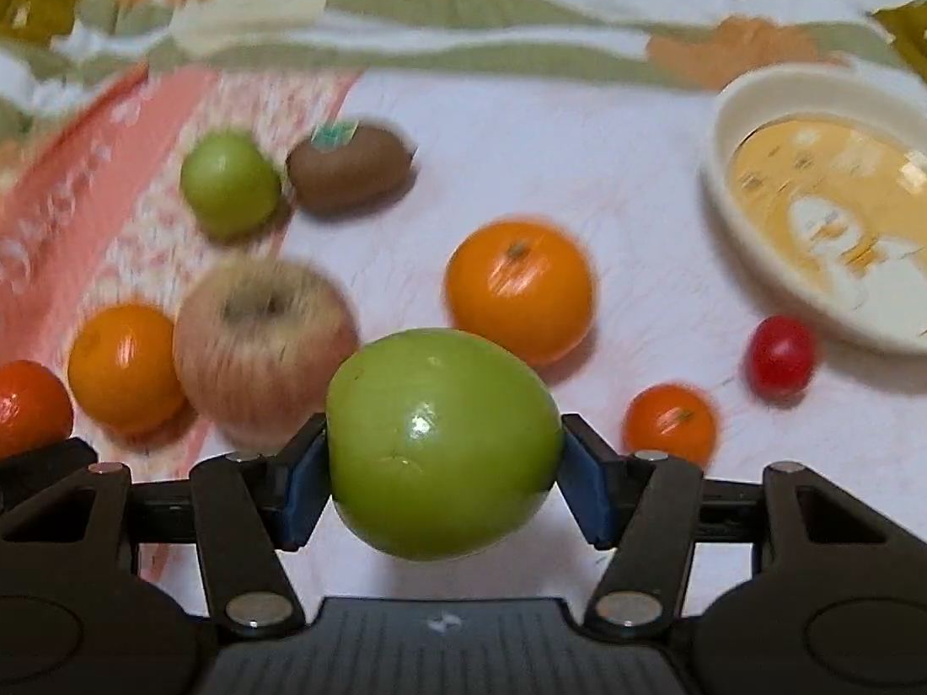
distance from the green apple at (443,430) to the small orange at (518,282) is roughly 0.12 m
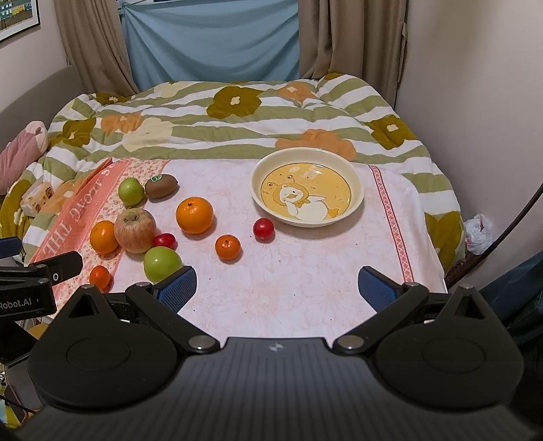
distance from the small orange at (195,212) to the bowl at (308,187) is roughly 0.20 m
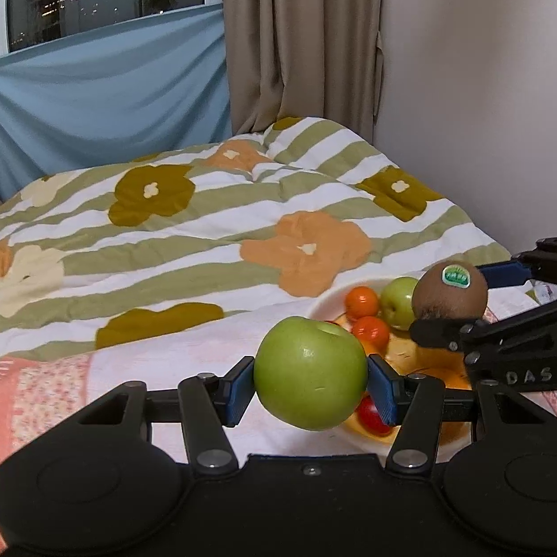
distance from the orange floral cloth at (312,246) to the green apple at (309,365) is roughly 0.60 m
